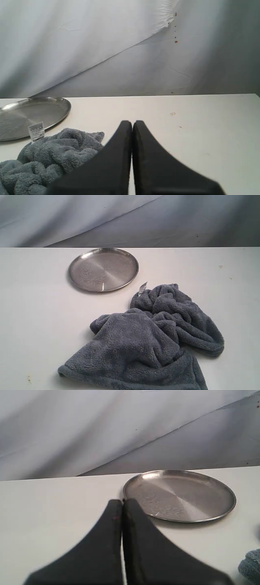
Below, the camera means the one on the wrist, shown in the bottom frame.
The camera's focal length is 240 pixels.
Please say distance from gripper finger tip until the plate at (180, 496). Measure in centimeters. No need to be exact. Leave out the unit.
34
